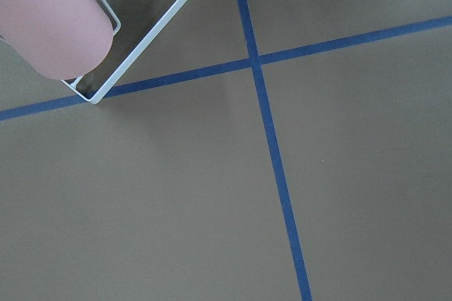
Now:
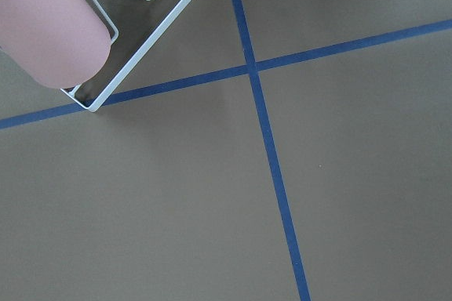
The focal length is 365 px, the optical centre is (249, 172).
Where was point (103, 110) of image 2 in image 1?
[104, 103]
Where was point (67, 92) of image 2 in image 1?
[69, 84]
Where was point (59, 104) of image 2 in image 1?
[60, 96]
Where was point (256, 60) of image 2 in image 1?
[260, 54]
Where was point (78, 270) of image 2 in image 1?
[78, 262]
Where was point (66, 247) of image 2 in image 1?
[66, 239]
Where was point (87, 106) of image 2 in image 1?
[88, 99]
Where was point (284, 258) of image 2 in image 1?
[285, 253]
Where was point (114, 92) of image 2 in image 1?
[116, 84]
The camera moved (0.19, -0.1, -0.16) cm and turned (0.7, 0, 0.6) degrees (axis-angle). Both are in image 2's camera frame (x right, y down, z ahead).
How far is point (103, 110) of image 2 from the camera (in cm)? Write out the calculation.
Match in image 1: (104, 103)
Lens distortion: small
With the camera's turn undone = (104, 103) rotated by (-0.7, 0, -0.6) degrees = (104, 109)
Parallax in x = 104 − 103 = 1 px, too small to triangulate
Depth ≈ 37.7 cm
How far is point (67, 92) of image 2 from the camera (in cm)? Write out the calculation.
Match in image 1: (69, 84)
Lens distortion: small
With the camera's turn undone = (69, 84) rotated by (-0.7, 0, -0.6) degrees = (69, 91)
Parallax in x = 69 − 67 = 2 px, too small to triangulate
Depth ≈ 37.1 cm
